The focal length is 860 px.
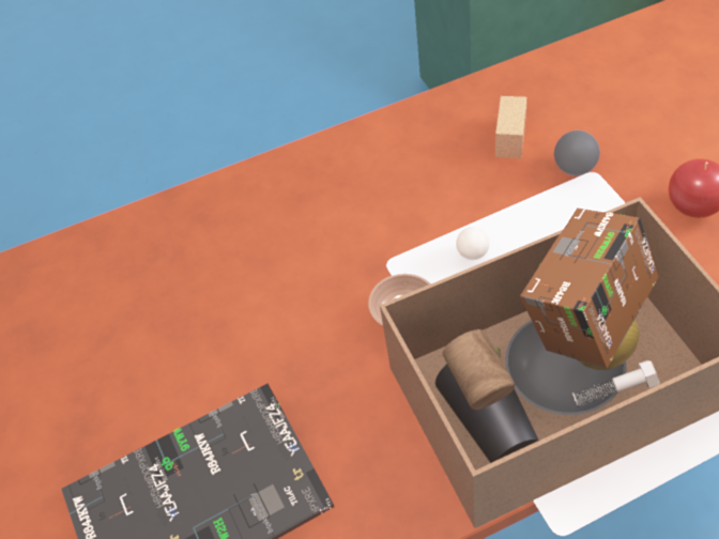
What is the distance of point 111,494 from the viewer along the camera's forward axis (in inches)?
34.55

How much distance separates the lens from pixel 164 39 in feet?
9.04

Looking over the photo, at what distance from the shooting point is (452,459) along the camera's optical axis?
790mm

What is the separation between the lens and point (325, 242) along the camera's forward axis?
1061 millimetres

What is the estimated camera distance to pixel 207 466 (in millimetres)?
884

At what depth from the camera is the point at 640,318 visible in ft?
3.07

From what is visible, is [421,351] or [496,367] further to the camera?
[421,351]

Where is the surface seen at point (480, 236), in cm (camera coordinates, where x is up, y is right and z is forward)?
(3.8, 14.1, 98.9)

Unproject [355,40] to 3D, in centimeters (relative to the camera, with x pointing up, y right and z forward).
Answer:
(70.5, -1.1, 264.5)

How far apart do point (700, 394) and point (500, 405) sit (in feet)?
0.62

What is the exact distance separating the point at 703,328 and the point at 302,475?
1.420 ft

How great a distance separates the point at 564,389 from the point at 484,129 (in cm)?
41.0

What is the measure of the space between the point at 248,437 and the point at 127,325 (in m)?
0.23

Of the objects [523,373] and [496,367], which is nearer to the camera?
[496,367]

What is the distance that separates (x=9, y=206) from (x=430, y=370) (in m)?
1.79

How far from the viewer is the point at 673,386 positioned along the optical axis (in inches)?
29.98

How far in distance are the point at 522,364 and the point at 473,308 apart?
0.08 metres

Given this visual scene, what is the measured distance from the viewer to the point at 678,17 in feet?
4.09

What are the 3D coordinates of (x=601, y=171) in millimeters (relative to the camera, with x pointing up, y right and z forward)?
(124, 308, 1080)

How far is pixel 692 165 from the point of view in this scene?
98.5 cm
